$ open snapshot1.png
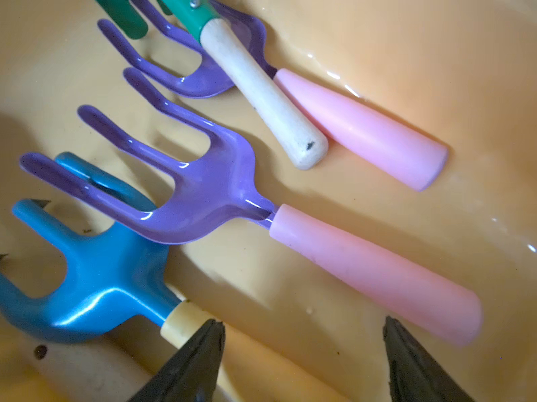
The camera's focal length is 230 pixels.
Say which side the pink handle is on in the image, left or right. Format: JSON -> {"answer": "right"}
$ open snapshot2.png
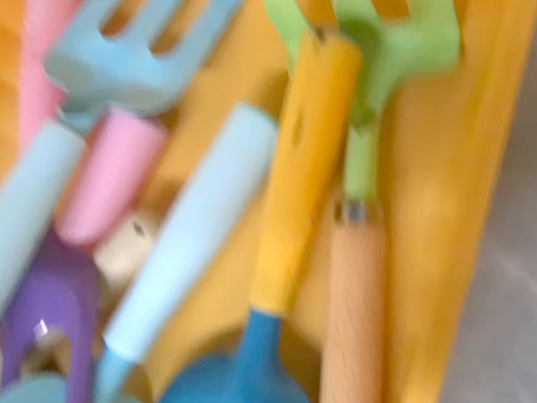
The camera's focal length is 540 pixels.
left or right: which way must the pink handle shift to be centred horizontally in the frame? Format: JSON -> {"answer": "right"}
